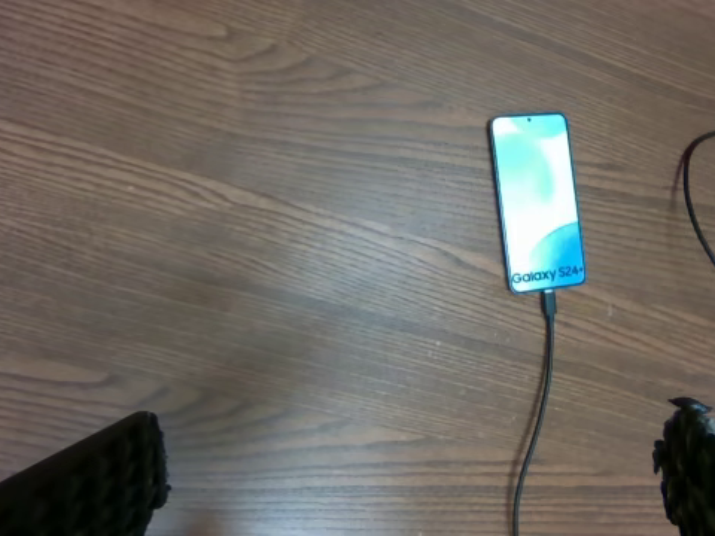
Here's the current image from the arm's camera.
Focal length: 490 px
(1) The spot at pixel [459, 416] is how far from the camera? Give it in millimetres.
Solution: 412
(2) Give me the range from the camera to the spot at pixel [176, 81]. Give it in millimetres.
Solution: 388
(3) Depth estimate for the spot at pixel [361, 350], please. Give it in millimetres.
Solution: 402
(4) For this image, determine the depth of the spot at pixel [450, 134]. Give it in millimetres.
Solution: 417
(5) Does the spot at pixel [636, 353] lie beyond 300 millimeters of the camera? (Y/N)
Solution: Y.
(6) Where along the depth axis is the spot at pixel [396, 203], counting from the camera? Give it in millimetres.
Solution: 409
